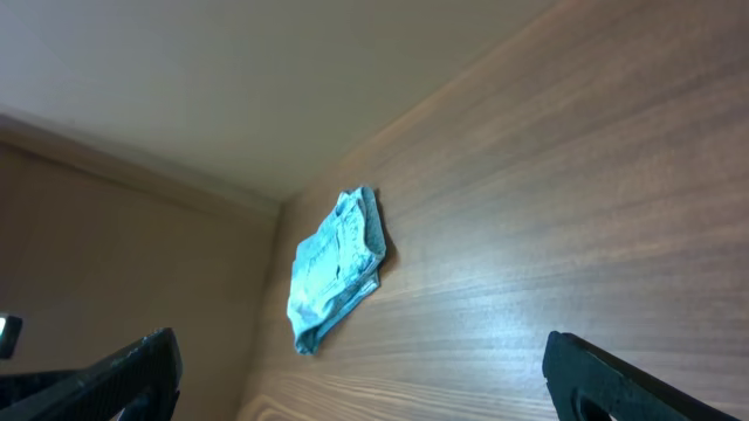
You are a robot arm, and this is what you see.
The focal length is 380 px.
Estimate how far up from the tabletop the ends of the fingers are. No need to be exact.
Approximately 33cm
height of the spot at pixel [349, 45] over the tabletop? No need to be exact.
Approximately 18cm
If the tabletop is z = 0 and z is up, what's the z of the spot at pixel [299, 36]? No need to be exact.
Approximately 26cm
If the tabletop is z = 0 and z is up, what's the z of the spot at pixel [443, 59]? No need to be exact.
Approximately 5cm
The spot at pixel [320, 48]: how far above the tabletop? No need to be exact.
Approximately 22cm
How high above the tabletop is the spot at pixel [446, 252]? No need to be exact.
Approximately 0cm
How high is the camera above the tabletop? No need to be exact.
Approximately 39cm
